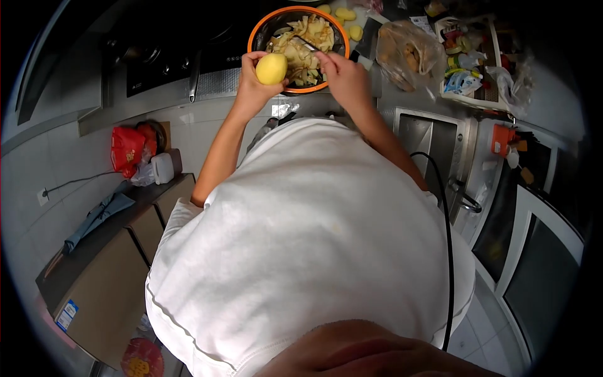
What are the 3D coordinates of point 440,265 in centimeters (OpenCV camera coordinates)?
(17.6, 9.8, 16.9)

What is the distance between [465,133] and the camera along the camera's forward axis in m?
0.654

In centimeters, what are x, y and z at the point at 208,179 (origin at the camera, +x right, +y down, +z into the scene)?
(-18.2, -1.1, 38.5)

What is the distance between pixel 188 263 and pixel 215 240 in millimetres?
46

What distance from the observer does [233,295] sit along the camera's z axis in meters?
0.165

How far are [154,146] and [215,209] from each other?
1.513 metres

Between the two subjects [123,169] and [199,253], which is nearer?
[199,253]

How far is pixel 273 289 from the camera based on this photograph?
167mm

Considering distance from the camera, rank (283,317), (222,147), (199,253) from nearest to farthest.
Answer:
(283,317)
(199,253)
(222,147)

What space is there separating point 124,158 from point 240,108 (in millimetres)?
1373

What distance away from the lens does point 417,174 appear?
370 millimetres

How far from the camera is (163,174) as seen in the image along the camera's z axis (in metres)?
1.292

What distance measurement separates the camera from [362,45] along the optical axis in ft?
1.829

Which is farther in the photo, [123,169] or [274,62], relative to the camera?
[123,169]

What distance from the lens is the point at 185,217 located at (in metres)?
0.318

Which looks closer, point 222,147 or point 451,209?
point 222,147

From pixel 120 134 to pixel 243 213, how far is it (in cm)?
148.6

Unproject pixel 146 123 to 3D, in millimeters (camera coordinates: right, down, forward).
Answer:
(-1211, -501, 1191)

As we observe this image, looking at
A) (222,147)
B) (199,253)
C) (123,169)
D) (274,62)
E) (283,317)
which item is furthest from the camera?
(123,169)

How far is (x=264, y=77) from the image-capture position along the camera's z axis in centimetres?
31.2

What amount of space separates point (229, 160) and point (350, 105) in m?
0.264

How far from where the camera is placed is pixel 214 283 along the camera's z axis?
178 millimetres

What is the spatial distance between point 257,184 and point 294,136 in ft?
0.500
